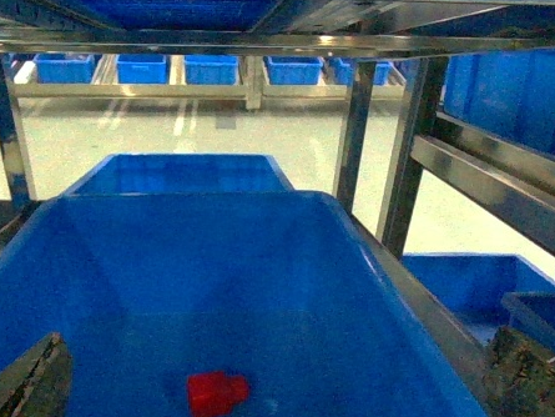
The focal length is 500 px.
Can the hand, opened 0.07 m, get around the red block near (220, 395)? yes
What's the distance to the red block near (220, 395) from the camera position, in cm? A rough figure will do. 49 cm, roughly.
